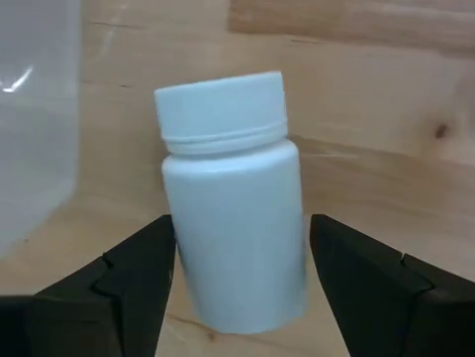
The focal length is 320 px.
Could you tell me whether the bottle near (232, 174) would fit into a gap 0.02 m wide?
No.
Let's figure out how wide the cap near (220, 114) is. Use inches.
0.6
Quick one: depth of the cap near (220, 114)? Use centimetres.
7.5
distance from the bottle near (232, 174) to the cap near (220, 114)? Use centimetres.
1.4
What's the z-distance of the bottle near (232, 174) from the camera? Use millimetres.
75
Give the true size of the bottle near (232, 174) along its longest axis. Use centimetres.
6.6
